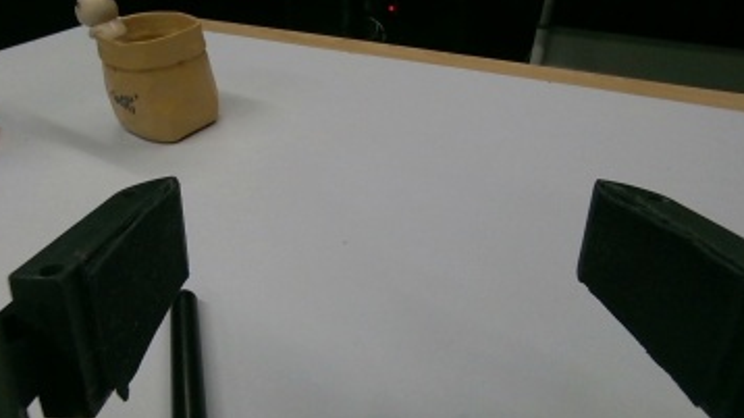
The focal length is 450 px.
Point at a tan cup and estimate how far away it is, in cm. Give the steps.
Location: (161, 86)
Edge pixels: (106, 89), (209, 64)
Size in the image = sqrt((209 - 106)**2 + (89 - 64)**2) = 106 px
Physical size ~ 7.6 cm
Distance from the camera = focal length * physical size / size in the image = 450 * 7.6 / 106 = 32.3 cm
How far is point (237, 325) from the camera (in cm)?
19.6
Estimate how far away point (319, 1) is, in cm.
158.0
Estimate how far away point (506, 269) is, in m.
0.216
